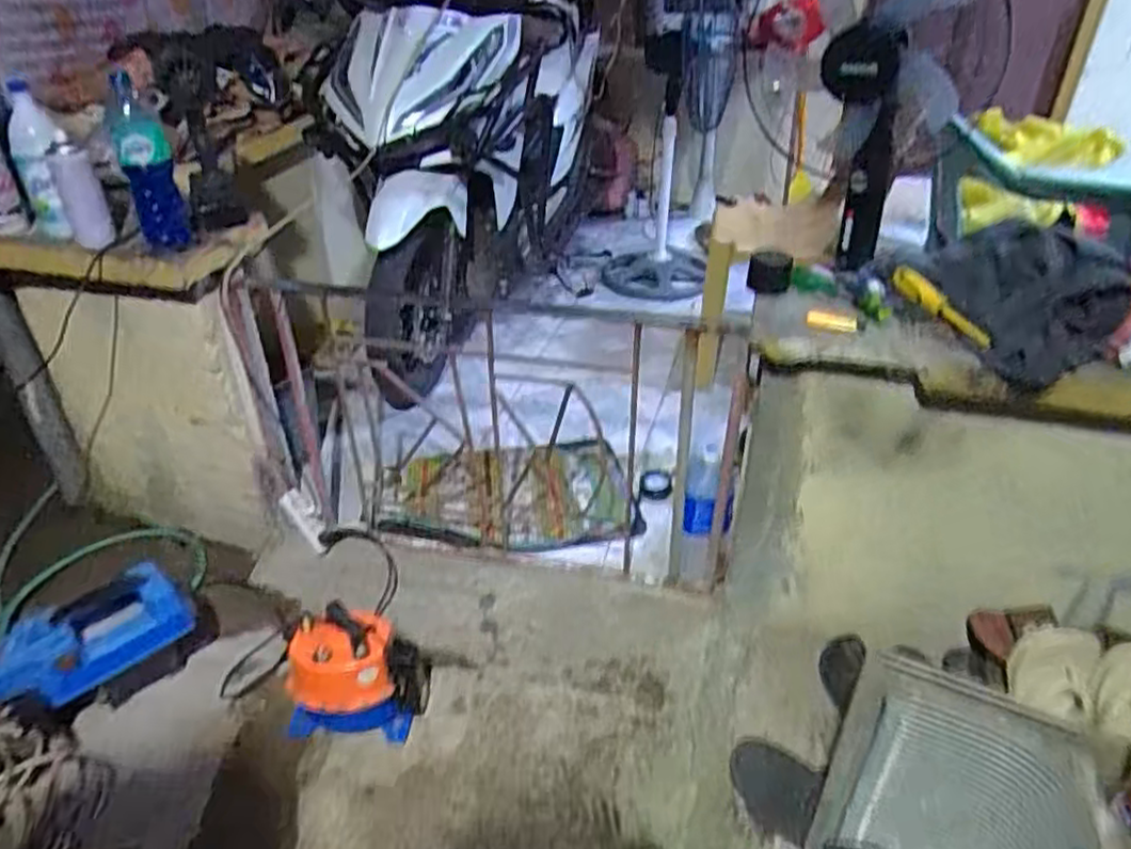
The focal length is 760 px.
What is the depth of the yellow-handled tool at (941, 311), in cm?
105.2
